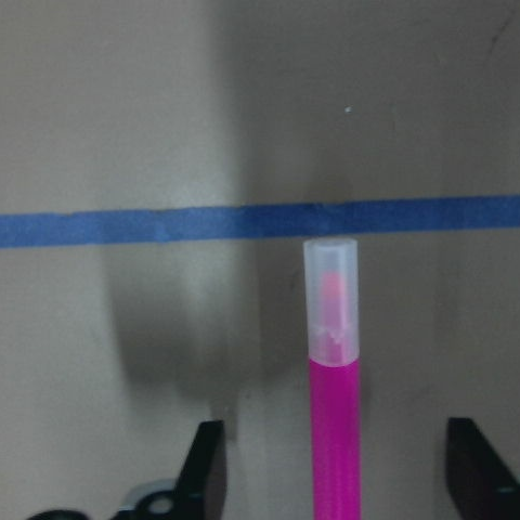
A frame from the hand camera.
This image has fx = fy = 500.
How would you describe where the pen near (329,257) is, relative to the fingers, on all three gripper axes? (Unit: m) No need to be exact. 0.00 meters left, 0.06 meters up and 0.01 meters back
